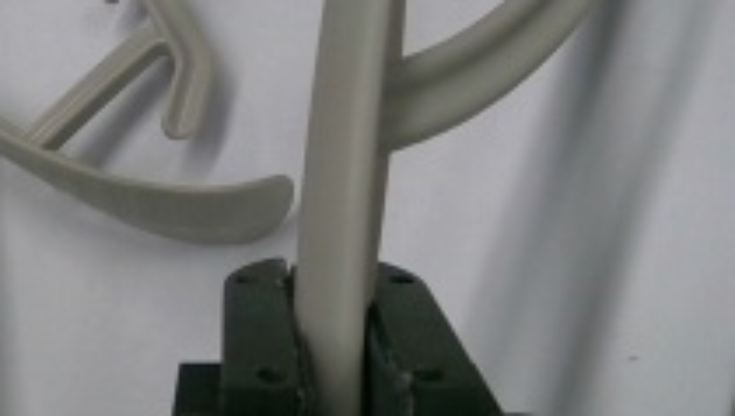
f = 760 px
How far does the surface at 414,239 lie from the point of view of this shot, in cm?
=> 19.1 cm
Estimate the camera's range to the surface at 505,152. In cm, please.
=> 19.8 cm
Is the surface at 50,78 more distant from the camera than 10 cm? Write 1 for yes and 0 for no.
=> 1
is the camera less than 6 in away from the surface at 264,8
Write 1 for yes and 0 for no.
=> 0
